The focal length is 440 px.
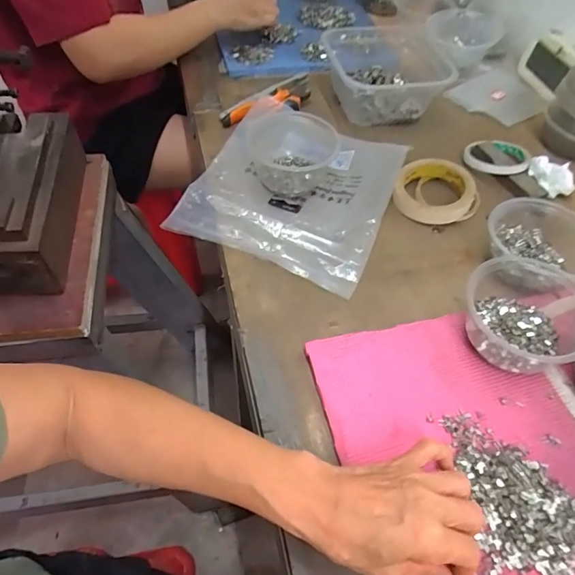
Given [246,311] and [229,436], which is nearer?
[229,436]

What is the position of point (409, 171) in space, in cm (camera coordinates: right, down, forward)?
(16.0, -15.2, 57.8)

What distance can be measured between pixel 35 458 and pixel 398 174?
1.579ft

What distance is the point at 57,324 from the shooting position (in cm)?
47.4

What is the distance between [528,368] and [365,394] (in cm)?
15.2

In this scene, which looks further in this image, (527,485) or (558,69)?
(558,69)

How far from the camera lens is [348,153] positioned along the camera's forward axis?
61.0cm

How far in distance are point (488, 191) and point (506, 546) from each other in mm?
442

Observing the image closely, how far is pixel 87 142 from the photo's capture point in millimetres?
783

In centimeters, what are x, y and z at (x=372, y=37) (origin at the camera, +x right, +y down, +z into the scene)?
(14.1, -41.5, 73.2)

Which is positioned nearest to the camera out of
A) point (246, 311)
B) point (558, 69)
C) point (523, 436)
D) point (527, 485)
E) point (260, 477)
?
point (260, 477)

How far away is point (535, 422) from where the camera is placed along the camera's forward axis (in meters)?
0.40

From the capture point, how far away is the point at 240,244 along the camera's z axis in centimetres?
51.4

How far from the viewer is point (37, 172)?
1.566ft

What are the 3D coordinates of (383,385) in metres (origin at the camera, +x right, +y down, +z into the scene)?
(0.090, 0.092, 0.412)

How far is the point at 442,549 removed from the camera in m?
0.28

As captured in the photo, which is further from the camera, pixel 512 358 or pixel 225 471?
pixel 512 358

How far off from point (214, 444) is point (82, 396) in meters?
0.10

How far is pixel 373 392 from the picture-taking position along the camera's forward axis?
0.41 meters

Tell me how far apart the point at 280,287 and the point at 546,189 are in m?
0.39

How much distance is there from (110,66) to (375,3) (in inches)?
20.85

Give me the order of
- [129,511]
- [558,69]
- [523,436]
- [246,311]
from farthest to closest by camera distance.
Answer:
[129,511], [558,69], [246,311], [523,436]

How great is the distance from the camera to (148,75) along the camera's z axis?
731 millimetres
